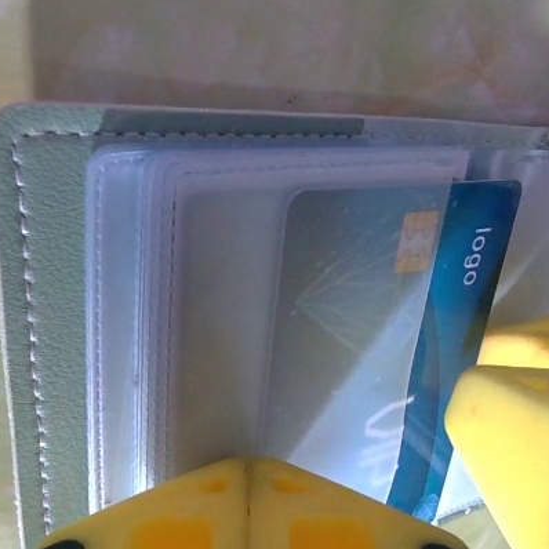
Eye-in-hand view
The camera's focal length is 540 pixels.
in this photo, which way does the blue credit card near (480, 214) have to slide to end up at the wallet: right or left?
Left.

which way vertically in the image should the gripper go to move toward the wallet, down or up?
Up.

